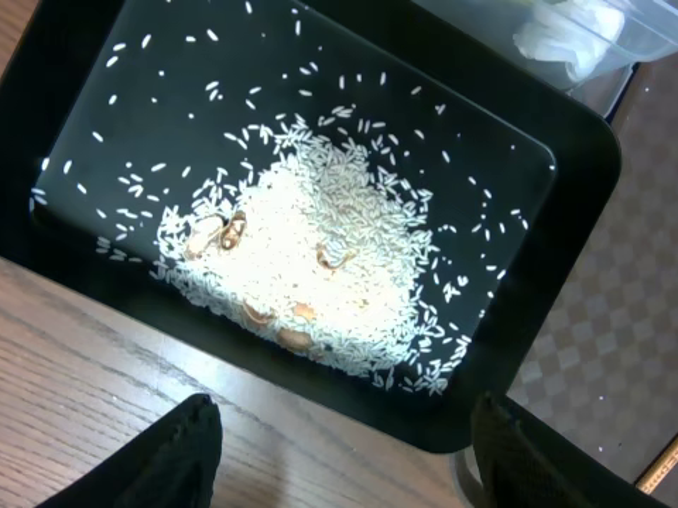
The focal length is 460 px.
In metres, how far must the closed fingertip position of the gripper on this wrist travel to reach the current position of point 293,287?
0.155

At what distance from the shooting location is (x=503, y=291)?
0.858 ft

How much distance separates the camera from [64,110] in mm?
231

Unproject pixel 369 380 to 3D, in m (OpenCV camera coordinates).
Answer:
(0.017, 0.072, 0.260)

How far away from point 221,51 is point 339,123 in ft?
0.234

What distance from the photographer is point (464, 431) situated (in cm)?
23.5

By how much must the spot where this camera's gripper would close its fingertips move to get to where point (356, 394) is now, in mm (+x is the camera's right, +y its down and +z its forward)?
(10, 42, 154)

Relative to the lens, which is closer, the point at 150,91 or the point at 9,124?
the point at 9,124

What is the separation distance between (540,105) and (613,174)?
0.164 feet

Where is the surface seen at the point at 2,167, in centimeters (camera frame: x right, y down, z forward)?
(-15.8, -4.1, 21.5)

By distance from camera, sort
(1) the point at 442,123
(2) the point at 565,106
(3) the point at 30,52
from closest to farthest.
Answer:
(3) the point at 30,52
(2) the point at 565,106
(1) the point at 442,123

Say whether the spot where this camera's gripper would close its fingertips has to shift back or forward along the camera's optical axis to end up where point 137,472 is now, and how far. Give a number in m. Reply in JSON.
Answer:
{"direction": "back", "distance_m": 0.033}

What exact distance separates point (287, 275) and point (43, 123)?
0.465 feet

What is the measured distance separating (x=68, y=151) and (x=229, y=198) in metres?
0.085

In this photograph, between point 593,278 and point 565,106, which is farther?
point 593,278

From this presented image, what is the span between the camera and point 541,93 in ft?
0.736

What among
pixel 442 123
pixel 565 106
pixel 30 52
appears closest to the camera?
pixel 30 52

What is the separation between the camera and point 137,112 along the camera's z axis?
0.236m

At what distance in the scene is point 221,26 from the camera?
0.237 meters

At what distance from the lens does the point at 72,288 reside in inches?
7.93

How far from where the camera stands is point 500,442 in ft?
0.265

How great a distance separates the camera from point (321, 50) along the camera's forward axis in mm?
242

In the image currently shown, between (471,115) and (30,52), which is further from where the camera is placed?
(471,115)

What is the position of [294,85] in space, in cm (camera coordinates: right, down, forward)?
(-2.3, -8.9, 24.2)

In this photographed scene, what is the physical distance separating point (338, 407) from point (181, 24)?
0.210 m

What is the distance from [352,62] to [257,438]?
0.701 feet

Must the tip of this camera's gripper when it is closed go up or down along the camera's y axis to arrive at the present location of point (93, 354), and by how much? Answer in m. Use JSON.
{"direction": "down", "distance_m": 0.021}
